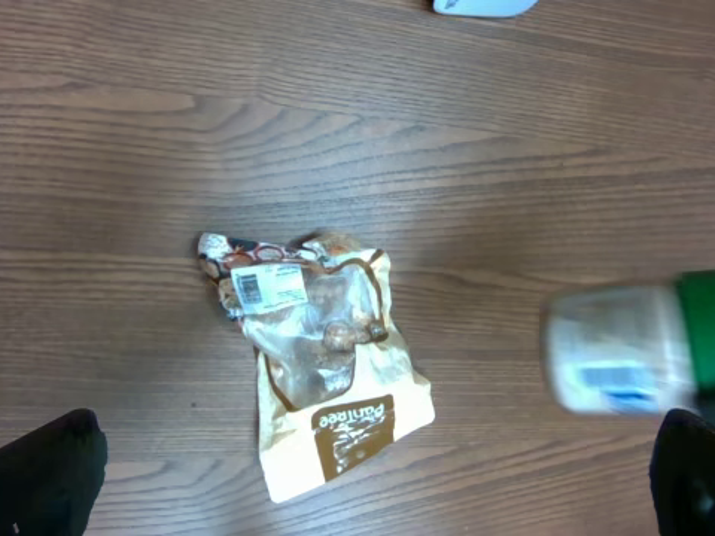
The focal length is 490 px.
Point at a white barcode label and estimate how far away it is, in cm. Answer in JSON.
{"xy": [267, 283], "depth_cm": 34.6}
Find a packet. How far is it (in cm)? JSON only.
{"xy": [343, 392], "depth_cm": 36.9}
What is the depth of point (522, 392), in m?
0.46
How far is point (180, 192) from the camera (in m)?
0.37
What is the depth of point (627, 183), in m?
0.47
